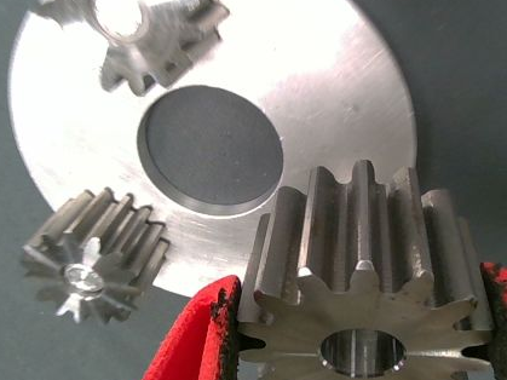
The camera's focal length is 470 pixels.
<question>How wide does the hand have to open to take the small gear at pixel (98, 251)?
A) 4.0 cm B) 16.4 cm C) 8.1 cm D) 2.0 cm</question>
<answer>A</answer>
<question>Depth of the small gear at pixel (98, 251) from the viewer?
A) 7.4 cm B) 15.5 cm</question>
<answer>B</answer>
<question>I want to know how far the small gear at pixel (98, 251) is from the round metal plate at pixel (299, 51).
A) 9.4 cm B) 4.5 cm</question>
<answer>A</answer>
